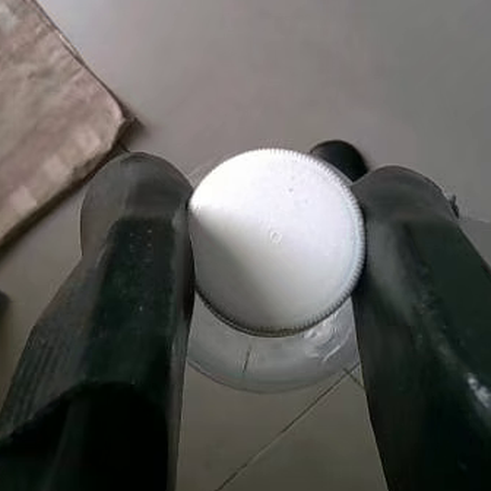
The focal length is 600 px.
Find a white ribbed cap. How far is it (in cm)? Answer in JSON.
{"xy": [276, 224], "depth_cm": 8.4}
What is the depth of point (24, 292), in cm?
69.1
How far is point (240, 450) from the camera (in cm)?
67.5
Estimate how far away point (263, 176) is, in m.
0.087
